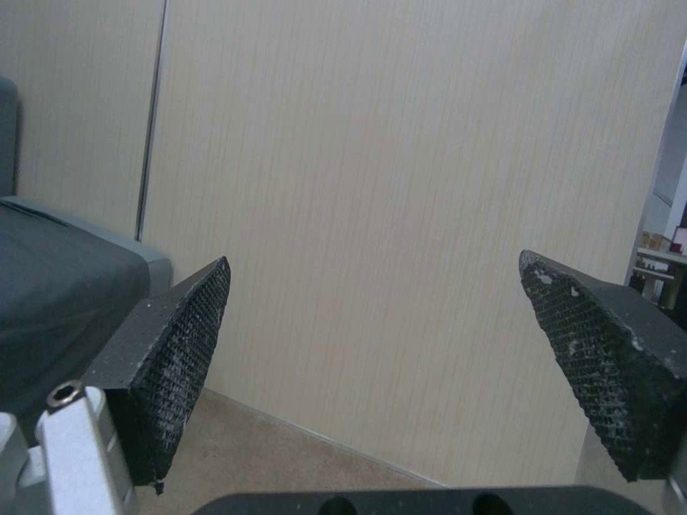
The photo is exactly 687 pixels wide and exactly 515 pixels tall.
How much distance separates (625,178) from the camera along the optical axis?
31.71 inches

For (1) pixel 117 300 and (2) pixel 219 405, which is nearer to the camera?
(1) pixel 117 300

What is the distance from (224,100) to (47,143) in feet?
1.902

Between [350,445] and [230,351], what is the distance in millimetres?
407

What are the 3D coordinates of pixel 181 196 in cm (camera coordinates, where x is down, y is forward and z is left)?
(-13.9, 100.6, 46.9)

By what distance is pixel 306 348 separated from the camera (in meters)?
0.997

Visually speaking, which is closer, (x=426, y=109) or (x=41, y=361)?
(x=41, y=361)

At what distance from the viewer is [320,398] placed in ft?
3.311

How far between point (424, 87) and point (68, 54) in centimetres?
102.4

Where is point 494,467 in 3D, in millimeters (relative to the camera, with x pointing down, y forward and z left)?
(428, 955, -416)

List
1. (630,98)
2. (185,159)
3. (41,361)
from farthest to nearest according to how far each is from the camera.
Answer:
(185,159) → (630,98) → (41,361)

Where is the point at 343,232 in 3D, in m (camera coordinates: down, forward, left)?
(-0.057, 0.946, 0.001)

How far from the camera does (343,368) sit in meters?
0.987

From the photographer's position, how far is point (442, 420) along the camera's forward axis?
37.87 inches

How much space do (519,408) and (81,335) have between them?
3.436 ft

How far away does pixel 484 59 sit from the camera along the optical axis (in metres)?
0.844

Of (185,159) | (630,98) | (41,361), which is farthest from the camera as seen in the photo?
(185,159)

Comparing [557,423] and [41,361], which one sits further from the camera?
[557,423]

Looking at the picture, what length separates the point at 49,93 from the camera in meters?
1.032

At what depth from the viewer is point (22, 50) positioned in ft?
3.374

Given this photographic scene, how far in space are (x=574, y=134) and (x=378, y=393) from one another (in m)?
0.699

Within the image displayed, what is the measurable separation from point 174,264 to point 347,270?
0.515 m

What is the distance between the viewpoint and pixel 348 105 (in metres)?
0.908
